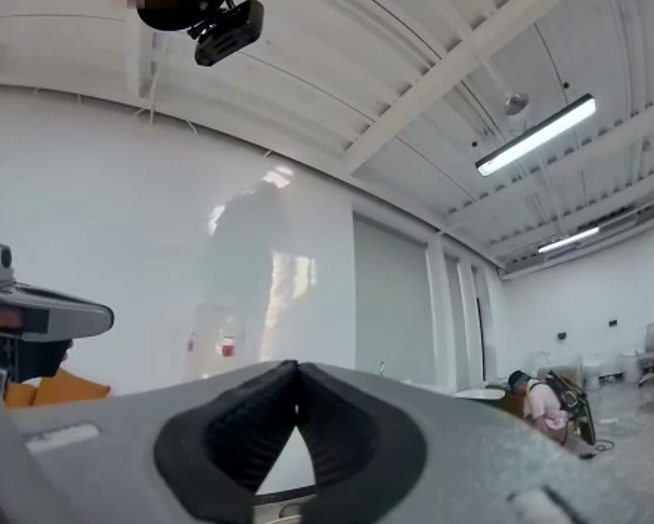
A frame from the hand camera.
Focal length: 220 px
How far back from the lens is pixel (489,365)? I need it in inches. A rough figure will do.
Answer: approximately 133 in
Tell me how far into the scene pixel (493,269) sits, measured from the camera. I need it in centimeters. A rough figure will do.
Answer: approximately 427 cm
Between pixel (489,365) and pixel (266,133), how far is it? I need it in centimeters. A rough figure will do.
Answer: approximately 475 cm
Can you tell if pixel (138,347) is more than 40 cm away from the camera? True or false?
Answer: true
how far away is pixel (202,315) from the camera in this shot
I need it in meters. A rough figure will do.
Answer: approximately 0.99 m
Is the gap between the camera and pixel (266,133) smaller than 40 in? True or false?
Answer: false
